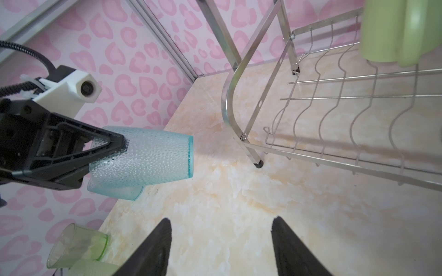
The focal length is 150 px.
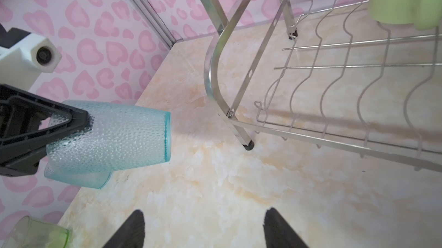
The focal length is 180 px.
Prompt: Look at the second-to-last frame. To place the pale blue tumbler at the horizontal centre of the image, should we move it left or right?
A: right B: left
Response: A: right

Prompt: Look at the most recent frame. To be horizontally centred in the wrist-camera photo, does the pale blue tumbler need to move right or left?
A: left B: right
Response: B: right

